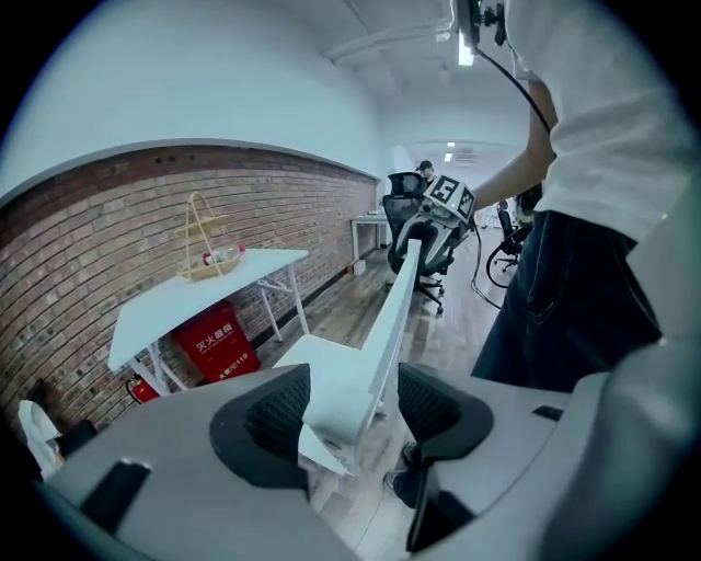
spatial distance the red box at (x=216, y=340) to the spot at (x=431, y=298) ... 1.68 m
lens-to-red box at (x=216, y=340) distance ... 0.73 m
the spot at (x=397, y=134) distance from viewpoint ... 2.37 m
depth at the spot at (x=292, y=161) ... 1.20 m
